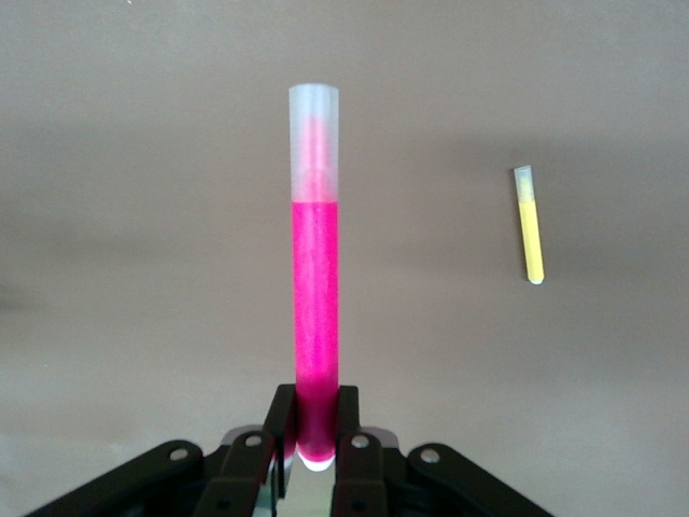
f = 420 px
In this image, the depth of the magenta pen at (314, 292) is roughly 132 millimeters.
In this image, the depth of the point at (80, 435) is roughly 602 millimeters.
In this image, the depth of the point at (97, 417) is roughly 584 millimeters.
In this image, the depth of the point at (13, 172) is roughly 437 millimeters.
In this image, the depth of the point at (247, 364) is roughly 529 millimeters.
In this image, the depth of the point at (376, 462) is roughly 109 millimeters.
